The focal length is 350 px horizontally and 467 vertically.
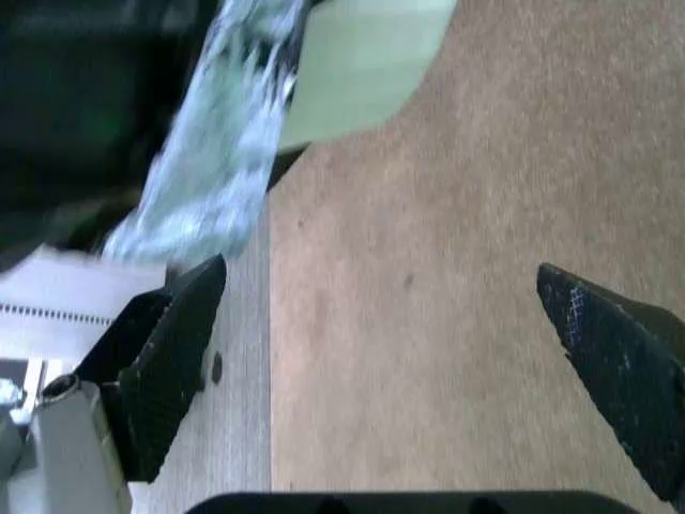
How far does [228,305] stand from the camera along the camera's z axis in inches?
37.28
